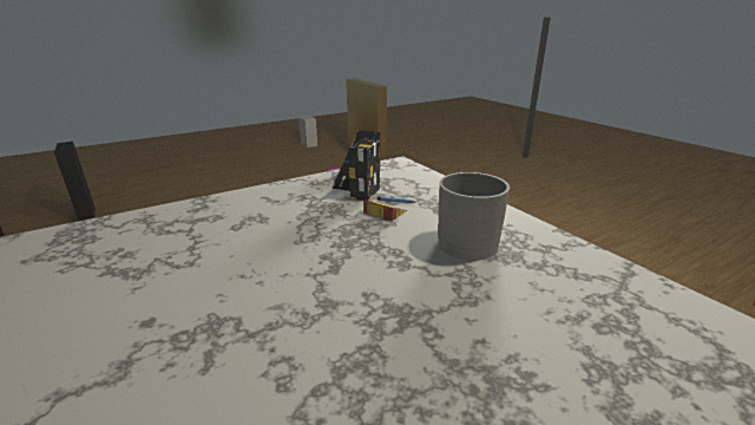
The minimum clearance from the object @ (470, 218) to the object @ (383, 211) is 10.2 cm.
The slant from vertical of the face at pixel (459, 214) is 1°.
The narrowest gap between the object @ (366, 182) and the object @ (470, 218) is 19.8 cm.
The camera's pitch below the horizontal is 26°.
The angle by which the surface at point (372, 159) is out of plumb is 0°.
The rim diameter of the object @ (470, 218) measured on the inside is 10.2 cm.
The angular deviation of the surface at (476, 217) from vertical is 1°.
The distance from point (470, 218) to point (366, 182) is 28.9 cm.
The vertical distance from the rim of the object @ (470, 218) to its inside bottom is 10.7 cm.
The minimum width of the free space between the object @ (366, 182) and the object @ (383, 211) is 2.5 cm.
